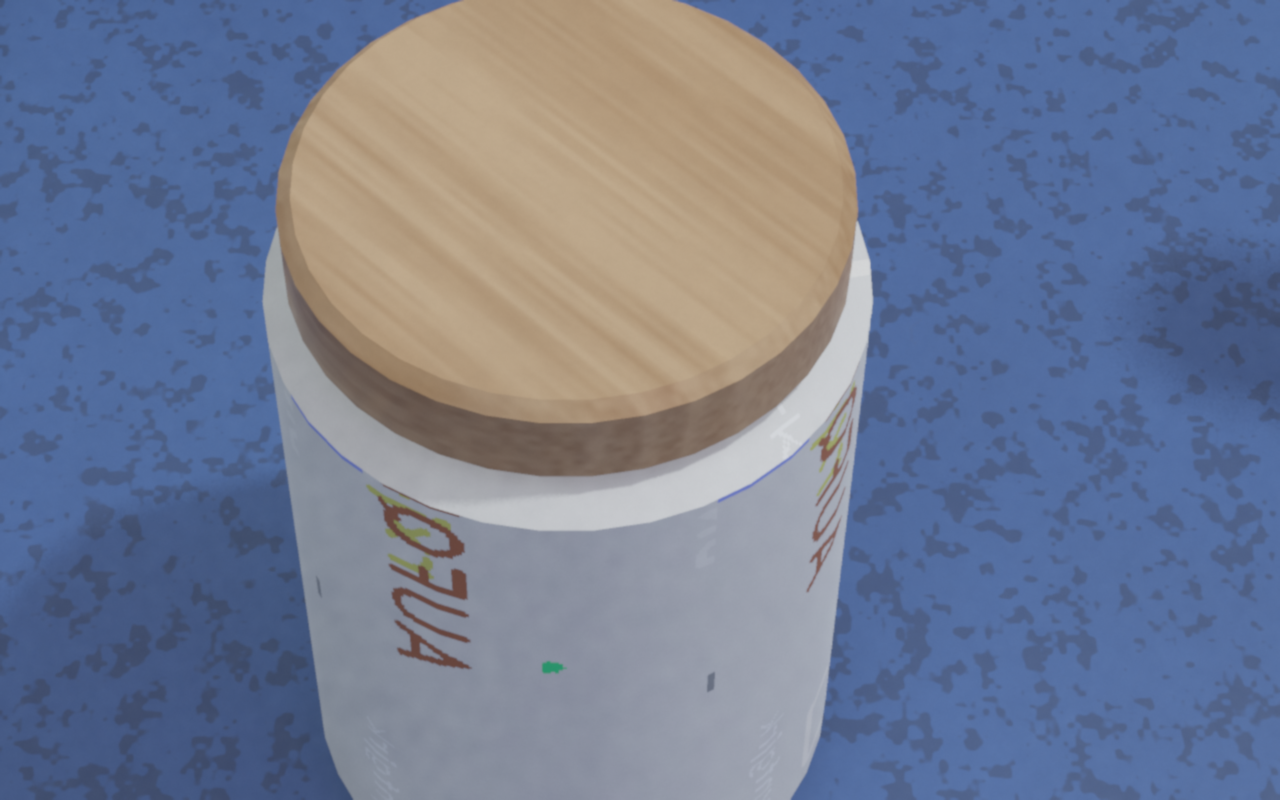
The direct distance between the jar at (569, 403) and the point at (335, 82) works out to 0.061 m.
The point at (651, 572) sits 0.372 m from the camera.
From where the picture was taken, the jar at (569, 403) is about 0.349 m away.
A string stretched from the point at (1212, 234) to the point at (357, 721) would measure 0.197 m.
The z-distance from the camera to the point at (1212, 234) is 0.533 m.
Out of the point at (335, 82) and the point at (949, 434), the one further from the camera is the point at (949, 434).
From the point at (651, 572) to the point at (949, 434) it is 0.143 m.
